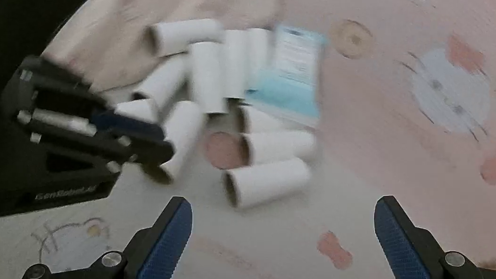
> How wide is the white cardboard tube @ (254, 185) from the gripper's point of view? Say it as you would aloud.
four centimetres
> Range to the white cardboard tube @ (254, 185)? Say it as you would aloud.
thirty-two centimetres
